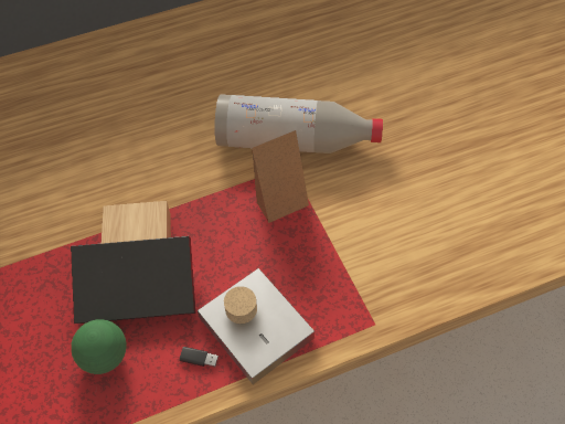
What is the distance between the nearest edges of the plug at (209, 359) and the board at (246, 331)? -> 1.1 centimeters
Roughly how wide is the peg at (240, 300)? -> 3.5 centimeters
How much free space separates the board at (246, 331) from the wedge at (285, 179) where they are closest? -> 7.3 centimeters
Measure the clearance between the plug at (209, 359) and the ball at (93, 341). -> 5.7 centimeters
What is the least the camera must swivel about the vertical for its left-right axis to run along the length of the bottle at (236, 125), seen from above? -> 6 degrees
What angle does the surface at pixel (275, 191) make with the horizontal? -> 73 degrees
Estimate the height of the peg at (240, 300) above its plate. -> 2.0 centimeters
